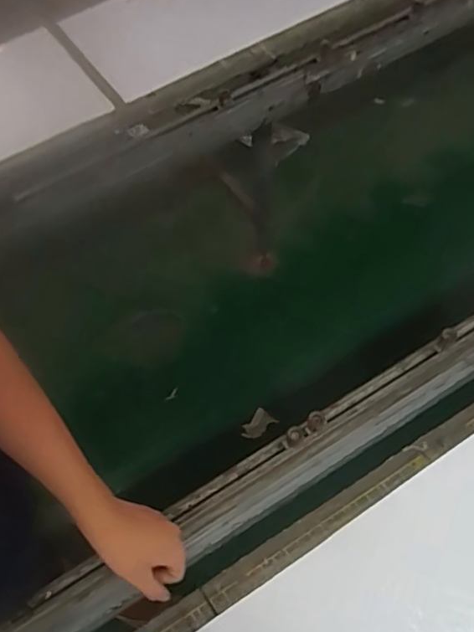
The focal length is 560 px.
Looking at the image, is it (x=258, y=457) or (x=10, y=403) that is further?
(x=258, y=457)

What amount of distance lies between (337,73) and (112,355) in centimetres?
100.4

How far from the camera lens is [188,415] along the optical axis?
173.2 cm

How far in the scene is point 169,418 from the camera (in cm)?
172.9

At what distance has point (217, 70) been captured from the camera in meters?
1.289

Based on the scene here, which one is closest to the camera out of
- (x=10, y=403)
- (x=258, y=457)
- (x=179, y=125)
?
(x=10, y=403)

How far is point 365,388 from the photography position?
0.837 metres

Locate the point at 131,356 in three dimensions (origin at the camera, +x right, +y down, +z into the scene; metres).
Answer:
(-0.332, 0.149, 1.796)

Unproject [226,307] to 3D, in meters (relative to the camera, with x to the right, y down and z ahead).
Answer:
(-0.031, -0.003, 1.923)

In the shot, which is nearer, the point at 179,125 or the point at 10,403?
the point at 10,403

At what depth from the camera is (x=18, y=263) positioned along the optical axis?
6.073 feet

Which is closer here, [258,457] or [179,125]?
[258,457]

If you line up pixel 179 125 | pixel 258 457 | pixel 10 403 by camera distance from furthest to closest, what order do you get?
1. pixel 179 125
2. pixel 258 457
3. pixel 10 403

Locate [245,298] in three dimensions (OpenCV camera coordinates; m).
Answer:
(0.033, -0.034, 1.943)

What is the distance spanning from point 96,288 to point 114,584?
4.265 ft

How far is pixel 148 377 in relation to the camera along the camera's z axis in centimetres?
177.9

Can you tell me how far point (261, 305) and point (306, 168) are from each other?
0.587 m

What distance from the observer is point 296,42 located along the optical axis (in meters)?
1.375

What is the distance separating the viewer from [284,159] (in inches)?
87.09

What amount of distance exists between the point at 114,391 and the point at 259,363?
0.472 meters

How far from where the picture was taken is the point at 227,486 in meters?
0.746

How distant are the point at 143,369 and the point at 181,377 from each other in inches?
4.74

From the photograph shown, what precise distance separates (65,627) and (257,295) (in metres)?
1.392
